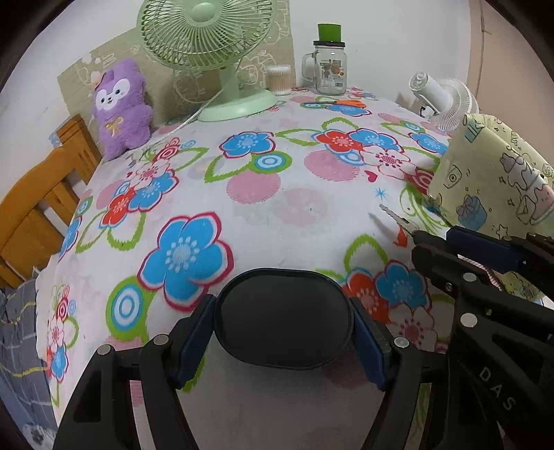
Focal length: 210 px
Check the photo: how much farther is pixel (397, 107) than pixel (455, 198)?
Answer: 223 mm
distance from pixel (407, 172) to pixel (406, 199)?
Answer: 53 mm
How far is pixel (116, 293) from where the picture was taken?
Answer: 140 mm
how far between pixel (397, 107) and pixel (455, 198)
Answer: 369 mm
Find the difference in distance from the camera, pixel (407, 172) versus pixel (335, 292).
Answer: 92 mm
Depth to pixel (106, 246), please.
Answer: 175 mm
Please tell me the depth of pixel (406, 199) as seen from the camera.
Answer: 175 mm
